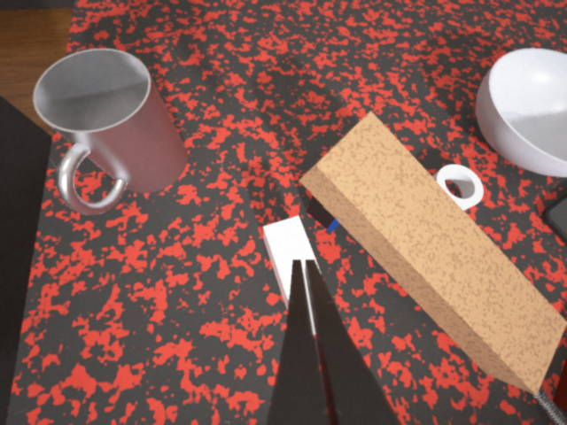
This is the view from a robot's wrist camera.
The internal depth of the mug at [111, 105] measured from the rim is 3.7 inches.
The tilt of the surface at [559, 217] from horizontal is 0 degrees.
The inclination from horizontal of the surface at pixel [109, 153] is 90 degrees.
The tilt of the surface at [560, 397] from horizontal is 90 degrees.
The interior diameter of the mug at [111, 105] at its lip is 2.9 inches.
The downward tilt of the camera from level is 69 degrees.
